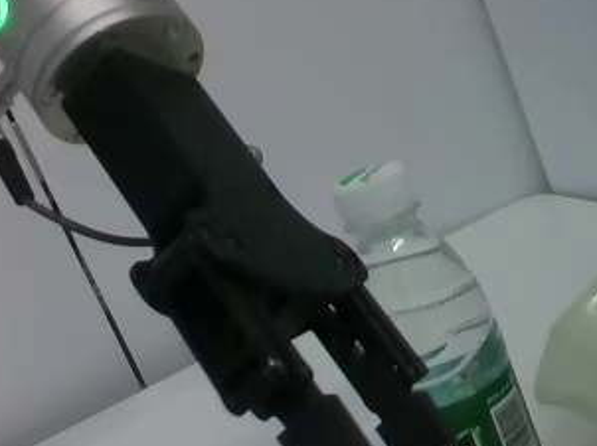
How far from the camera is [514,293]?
2.626 feet

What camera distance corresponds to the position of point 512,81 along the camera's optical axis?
0.97m

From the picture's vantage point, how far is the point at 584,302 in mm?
596

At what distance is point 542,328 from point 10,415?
0.41 metres

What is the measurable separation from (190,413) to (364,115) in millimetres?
278

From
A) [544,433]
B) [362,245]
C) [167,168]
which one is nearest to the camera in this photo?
[167,168]

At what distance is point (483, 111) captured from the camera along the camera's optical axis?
0.97m

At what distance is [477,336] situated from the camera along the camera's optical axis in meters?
0.49

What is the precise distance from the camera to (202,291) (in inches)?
14.41

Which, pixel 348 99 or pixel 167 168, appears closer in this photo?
pixel 167 168

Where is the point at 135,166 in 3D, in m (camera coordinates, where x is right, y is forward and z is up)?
(-0.052, 0.392, 0.018)

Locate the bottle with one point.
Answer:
(463, 429)

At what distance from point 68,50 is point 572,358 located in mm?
286

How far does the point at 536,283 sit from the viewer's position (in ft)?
2.62

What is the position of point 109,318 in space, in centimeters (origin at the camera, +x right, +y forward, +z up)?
(-14.1, 91.8, -7.2)

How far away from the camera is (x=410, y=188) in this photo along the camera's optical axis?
0.48m

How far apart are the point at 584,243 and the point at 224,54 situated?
30.1cm

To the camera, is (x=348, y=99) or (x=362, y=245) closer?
(x=362, y=245)
